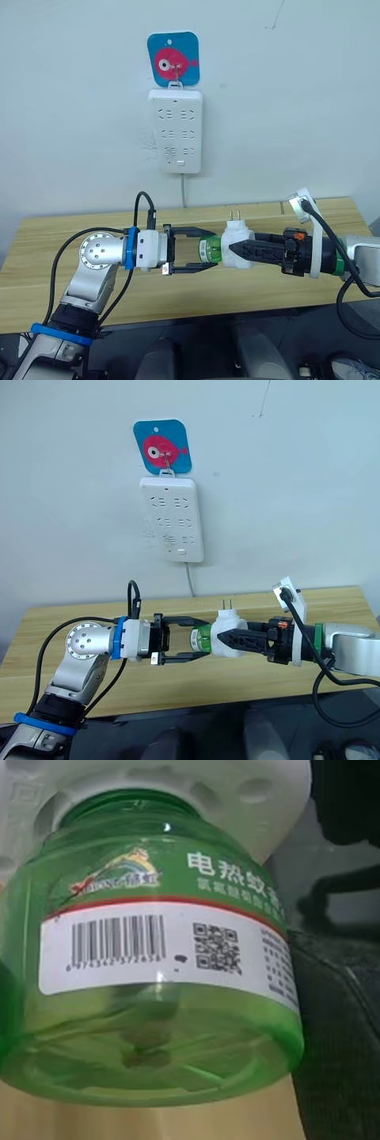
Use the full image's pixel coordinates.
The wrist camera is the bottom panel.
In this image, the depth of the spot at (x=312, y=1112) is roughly 0.08 metres.
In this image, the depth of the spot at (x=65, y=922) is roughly 0.07 metres.
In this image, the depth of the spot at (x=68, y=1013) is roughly 0.07 metres.
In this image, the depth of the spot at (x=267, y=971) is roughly 0.08 metres.
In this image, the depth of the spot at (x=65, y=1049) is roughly 0.07 metres.
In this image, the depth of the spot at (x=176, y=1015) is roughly 0.07 metres.
